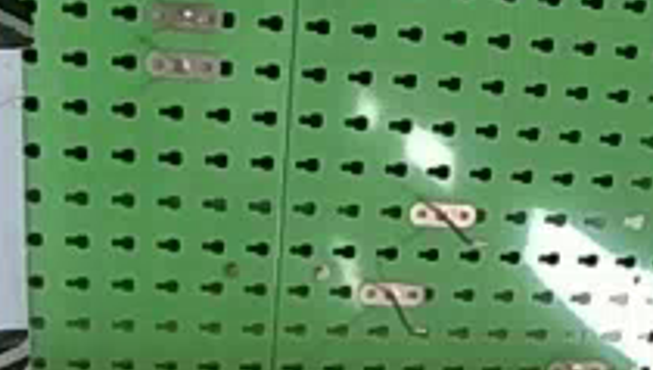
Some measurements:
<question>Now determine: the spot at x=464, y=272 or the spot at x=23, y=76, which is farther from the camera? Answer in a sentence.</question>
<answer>In terms of distance to the camera, between the spot at x=464, y=272 and the spot at x=23, y=76 the larger belongs to the spot at x=464, y=272.</answer>
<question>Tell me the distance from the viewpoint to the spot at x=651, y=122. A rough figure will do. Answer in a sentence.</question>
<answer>The camera sees the spot at x=651, y=122 at a depth of 86 cm.</answer>
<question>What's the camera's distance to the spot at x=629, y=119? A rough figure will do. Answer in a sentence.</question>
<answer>The camera sees the spot at x=629, y=119 at a depth of 86 cm.</answer>
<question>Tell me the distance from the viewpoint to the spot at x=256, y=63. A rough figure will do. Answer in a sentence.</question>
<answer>The camera depth at the spot at x=256, y=63 is 79 cm.</answer>
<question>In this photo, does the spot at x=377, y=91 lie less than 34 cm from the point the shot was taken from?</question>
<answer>Nope</answer>
